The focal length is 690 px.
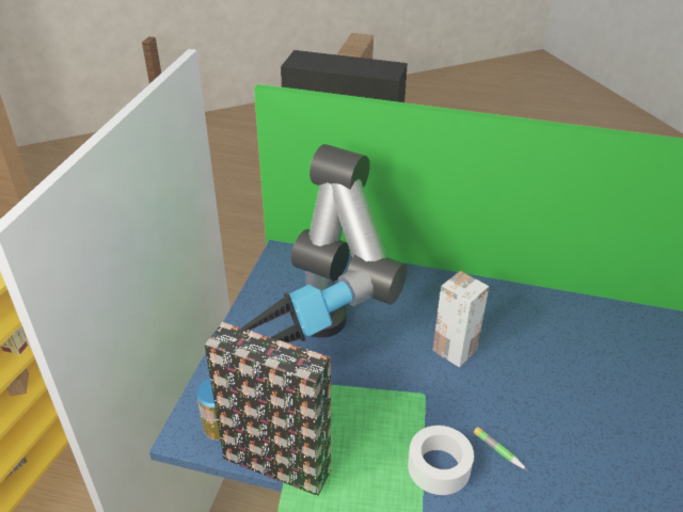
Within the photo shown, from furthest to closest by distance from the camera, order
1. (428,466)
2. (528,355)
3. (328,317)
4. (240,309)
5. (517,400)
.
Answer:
(240,309), (528,355), (517,400), (328,317), (428,466)

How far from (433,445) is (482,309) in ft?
0.991

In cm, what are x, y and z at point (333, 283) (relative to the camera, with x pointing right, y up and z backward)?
(-1.7, -5.9, -149.2)

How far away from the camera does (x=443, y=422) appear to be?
4.495 ft

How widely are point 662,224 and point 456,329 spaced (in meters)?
0.515

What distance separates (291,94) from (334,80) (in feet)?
4.280

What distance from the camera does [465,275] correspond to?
56.11 inches

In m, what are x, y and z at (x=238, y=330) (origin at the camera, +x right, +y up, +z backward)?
(-0.168, -0.121, -1.127)

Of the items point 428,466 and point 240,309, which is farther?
point 240,309

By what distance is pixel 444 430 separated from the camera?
129.6 cm

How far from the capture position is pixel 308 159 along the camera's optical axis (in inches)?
64.43

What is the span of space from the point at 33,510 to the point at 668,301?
1.969 meters

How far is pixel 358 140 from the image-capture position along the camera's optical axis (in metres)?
1.569

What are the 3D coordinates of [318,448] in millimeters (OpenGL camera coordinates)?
(-38, -323, -1156)

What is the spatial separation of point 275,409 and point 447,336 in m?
0.477

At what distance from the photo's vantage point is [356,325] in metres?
1.579

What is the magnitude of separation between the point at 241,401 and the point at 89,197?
459 mm

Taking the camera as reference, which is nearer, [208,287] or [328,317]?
[328,317]

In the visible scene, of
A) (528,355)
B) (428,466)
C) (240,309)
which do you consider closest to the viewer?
(428,466)

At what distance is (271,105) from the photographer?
157.1cm

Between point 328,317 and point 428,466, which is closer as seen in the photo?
point 428,466

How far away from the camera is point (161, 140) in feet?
4.817

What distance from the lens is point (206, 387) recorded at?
1.293 meters
